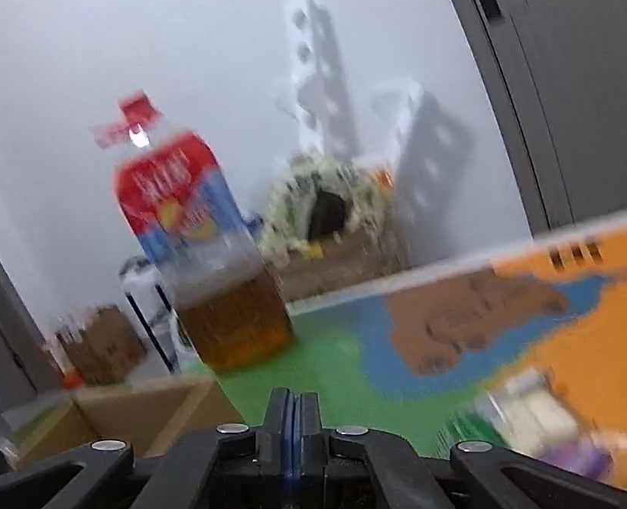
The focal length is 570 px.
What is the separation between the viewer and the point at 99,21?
203.8 centimetres

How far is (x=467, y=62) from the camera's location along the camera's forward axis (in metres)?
1.758

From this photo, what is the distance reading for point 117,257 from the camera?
2512 millimetres

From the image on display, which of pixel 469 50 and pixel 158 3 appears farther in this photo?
pixel 158 3

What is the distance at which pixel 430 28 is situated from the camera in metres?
1.747

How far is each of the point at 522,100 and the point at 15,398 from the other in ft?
9.248

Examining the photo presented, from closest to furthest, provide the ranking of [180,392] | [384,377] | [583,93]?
[180,392]
[384,377]
[583,93]

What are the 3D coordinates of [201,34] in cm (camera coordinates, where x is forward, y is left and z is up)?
(195.9, 40.4, 80.6)

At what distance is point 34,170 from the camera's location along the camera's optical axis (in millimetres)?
2439

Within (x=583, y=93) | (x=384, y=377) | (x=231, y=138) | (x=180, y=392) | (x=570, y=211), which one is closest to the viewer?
(x=180, y=392)

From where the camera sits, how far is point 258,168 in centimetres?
212.5

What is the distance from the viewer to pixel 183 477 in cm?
8.0

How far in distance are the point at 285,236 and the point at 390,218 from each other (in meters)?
0.341

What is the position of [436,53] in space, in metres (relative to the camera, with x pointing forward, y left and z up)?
(1.776, -0.406, 0.660)

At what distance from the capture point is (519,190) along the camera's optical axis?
188.3 centimetres

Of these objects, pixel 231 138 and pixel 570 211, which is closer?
pixel 570 211

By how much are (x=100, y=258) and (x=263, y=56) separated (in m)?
1.249

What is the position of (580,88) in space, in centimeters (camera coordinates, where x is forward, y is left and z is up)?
(167.4, -87.6, 54.6)

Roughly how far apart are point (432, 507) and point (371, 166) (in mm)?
1778

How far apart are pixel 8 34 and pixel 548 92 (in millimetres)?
2224

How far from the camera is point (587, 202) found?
5.987 ft

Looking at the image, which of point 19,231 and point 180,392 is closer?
point 180,392

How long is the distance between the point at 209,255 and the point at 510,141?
5.043ft
